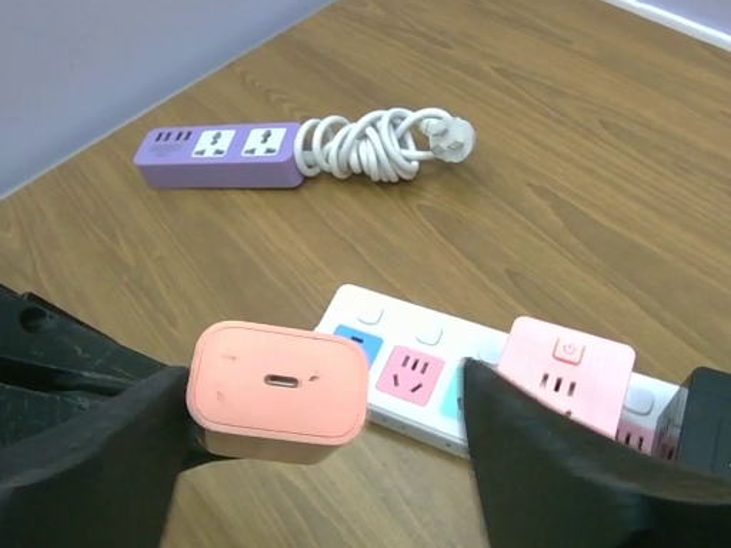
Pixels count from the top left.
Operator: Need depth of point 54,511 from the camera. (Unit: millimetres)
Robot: ~78 mm.
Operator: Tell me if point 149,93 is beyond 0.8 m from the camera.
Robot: No.
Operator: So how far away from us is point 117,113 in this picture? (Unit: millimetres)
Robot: ~645 mm.
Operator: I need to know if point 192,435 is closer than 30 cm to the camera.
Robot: Yes.
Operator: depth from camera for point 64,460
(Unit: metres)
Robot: ~0.084 m.
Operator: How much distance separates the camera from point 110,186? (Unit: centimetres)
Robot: ~54.0 cm.
